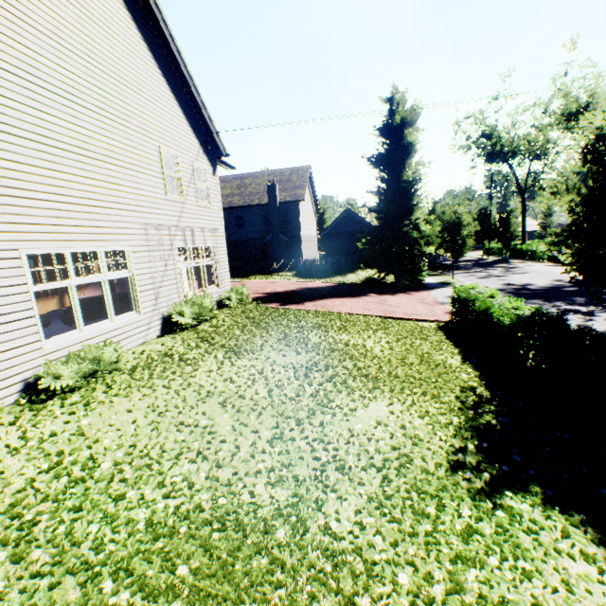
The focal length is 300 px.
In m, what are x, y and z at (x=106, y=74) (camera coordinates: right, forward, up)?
(-5.20, 8.02, 6.05)

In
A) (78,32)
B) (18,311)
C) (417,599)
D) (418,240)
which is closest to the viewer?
(417,599)

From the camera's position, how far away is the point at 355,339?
10828 mm

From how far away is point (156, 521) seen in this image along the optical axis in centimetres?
365

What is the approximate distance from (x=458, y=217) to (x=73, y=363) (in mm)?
27022

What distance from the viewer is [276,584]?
3098 mm

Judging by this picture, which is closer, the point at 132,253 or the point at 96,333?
the point at 96,333

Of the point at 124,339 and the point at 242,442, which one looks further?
the point at 124,339

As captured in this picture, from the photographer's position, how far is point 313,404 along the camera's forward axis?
20.9ft

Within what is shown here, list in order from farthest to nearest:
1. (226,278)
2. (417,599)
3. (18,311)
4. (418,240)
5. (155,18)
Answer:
(418,240)
(226,278)
(155,18)
(18,311)
(417,599)

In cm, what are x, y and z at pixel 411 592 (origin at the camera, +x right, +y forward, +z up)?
(109, 306, -292)

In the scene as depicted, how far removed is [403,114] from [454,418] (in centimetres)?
2243

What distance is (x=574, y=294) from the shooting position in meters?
18.0

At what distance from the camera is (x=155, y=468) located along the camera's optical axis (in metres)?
4.57

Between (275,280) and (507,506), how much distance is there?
882 inches

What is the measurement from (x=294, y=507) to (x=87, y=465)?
3.16 metres

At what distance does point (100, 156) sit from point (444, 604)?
10572 millimetres

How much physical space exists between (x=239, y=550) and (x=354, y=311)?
1242 cm

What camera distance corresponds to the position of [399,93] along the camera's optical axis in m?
22.3

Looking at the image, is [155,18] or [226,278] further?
[226,278]

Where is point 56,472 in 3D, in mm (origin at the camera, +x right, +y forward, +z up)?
(-3482, 4277, -2386)

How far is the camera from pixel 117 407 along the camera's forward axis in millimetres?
5711

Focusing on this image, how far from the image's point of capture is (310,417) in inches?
235
